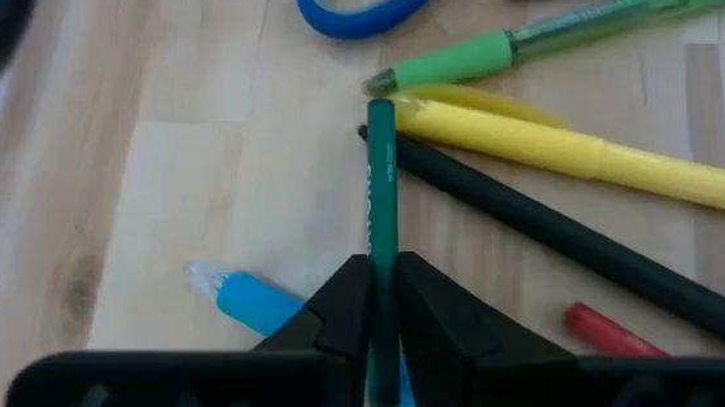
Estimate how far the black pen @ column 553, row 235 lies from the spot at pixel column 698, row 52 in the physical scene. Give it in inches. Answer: 2.8
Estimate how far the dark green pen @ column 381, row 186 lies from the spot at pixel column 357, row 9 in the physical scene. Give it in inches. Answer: 2.5
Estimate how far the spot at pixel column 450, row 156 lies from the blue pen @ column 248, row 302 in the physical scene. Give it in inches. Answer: 2.9
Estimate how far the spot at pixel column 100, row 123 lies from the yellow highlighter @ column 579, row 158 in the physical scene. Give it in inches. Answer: 6.3
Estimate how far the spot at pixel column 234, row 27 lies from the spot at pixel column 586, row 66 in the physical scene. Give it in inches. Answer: 4.7
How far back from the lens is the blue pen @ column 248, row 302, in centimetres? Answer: 11.9
